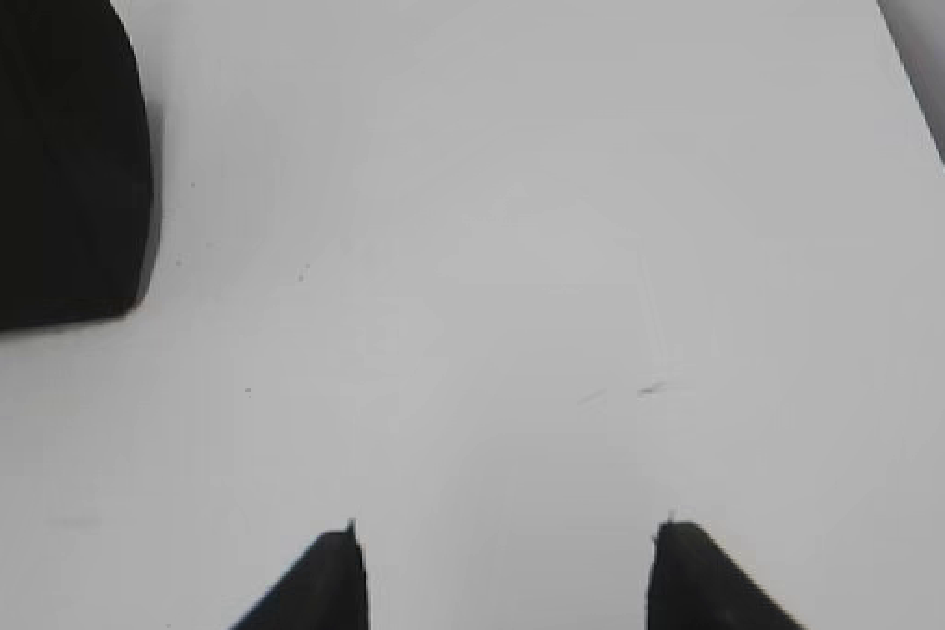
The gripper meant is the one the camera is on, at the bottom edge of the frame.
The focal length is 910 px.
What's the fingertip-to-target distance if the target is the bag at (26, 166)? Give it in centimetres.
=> 30.6 centimeters.
